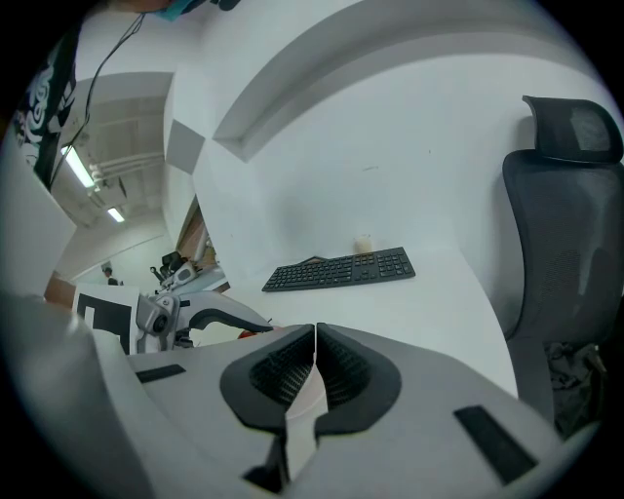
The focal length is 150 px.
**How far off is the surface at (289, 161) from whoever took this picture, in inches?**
roughly 22 inches

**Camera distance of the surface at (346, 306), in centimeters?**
roughly 30 centimeters

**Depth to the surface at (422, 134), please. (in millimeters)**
roughly 281 millimeters

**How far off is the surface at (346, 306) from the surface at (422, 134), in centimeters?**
roughly 50 centimeters

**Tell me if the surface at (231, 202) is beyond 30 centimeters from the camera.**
yes

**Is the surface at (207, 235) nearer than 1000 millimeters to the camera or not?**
no

